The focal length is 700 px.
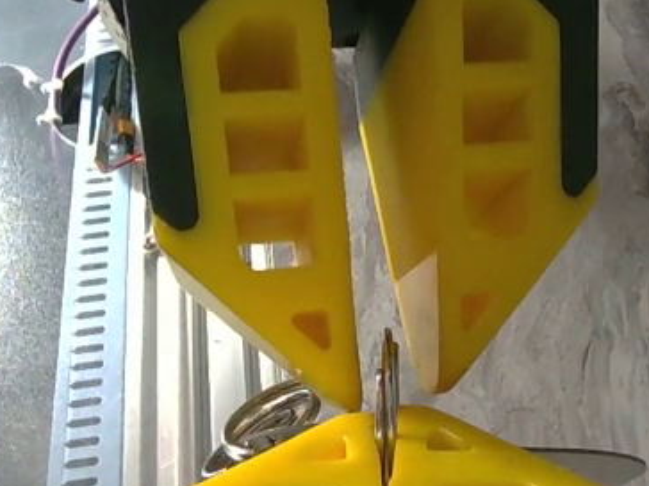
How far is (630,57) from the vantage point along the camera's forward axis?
517mm

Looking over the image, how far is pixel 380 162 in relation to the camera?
0.13m

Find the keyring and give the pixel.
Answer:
(386, 383)

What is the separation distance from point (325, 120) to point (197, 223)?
22mm

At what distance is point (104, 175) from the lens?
0.49 metres

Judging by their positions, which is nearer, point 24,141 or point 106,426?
point 106,426

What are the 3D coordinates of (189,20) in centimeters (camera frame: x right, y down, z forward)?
(-1.8, -2.9, 9.1)

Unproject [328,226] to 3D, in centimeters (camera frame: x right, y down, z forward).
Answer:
(0.1, -0.2, 9.7)

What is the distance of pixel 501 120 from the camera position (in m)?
0.10

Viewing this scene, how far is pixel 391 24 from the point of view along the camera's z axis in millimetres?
118

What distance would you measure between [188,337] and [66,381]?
72 millimetres

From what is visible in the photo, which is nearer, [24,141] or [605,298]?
[605,298]

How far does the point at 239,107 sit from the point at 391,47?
3.9 cm

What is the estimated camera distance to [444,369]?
104 millimetres

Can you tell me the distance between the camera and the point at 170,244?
9.4 cm

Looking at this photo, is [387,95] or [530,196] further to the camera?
[387,95]

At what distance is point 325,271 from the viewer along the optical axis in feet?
0.32

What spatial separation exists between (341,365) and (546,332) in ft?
1.15
